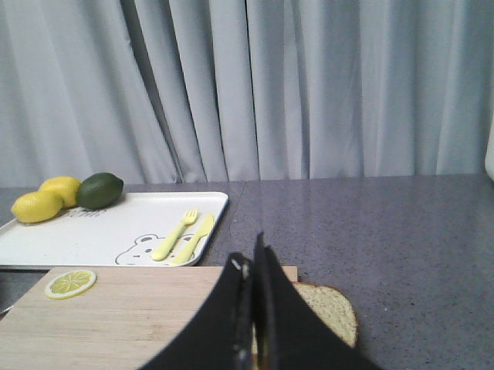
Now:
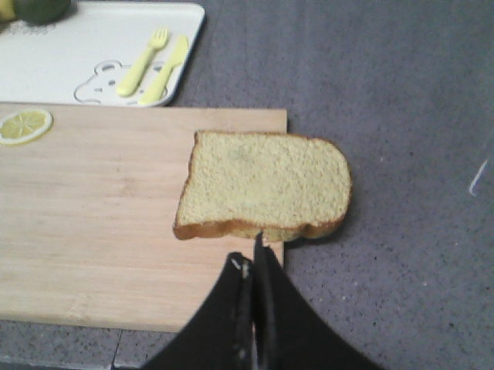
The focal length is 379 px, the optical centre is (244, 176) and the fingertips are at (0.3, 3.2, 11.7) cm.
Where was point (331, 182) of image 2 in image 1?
[338, 322]
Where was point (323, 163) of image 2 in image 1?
[330, 306]
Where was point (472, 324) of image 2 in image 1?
out of view
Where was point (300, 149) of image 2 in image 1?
[309, 294]
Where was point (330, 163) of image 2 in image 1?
[337, 306]
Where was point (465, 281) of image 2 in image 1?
out of view
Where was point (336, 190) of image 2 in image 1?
[344, 329]
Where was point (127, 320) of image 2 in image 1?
out of view
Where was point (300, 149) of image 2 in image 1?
[309, 295]
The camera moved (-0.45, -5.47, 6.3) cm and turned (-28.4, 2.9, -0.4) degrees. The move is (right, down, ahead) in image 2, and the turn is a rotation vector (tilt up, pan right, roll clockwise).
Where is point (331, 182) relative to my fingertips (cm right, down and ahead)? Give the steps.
Same point in image 1: (338, 322)
Lens distortion: small
Corrected for the turn = (338, 322) rotated by (28.4, -2.9, 0.4) degrees = (312, 127)
Parallax in y = 127 - 182 = -55 px
Pixels from centre = 127 - 176 = -49 px
Depth = (focal length * move down - pixels from centre * move ahead) / parallax = (379 * (-5.47) - (-49) * 6.3) / (-55) = (-2073.13 - (-308.7)) / (-55) = -1764.43 / (-55) = 32.1 cm
Right of the camera = (x - centre x) * depth / focal length = (331 - 244) * 32.1 / 379 = 7.4 cm
Down from the camera = (y - centre y) * depth / focal length = (182 - 176) * 32.1 / 379 = 0.5 cm
Offset = (right, down, depth) - fingertips = (7.4, 0.5, 32.1) - (0.3, 3.2, 11.7) = (7.1, -2.7, 20.4) cm
Between the fingers? no
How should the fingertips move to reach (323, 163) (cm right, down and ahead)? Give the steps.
Same point in image 1: (330, 306)
Lens distortion: small
Corrected for the turn = (330, 306) rotated by (28.4, -2.9, 0.4) degrees = (306, 113)
Parallax in y = 113 - 163 = -50 px
Pixels from centre = 113 - 176 = -63 px
Depth = (focal length * move down - pixels from centre * move ahead) / parallax = (379 * (-5.47) - (-63) * 6.3) / (-50) = (-2073.13 - (-396.9)) / (-50) = -1676.23 / (-50) = 33.5 cm
Right of the camera = (x - centre x) * depth / focal length = (323 - 244) * 33.5 / 379 = 7.0 cm
Down from the camera = (y - centre y) * depth / focal length = (163 - 176) * 33.5 / 379 = -1.1 cm
Offset = (right, down, depth) - fingertips = (7.0, -1.1, 33.5) - (0.3, 3.2, 11.7) = (6.7, -4.3, 21.8) cm
Between the fingers? no
